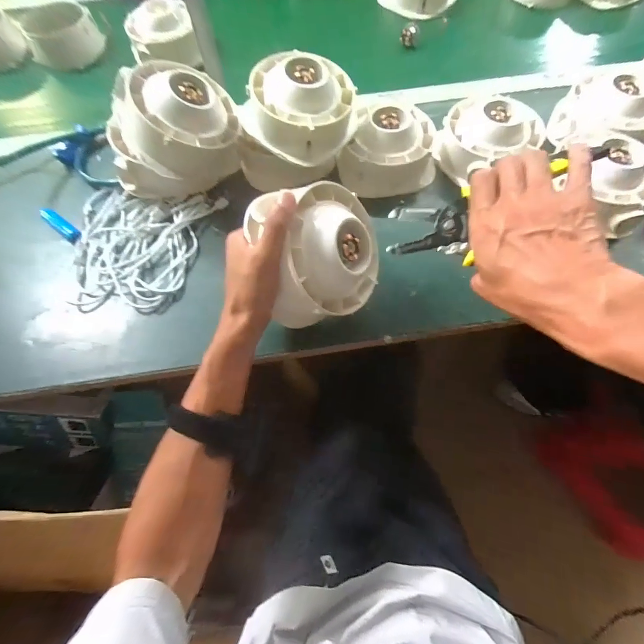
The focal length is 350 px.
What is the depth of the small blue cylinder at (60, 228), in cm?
47.3
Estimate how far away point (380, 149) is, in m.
0.454
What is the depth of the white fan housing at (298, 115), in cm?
44.6
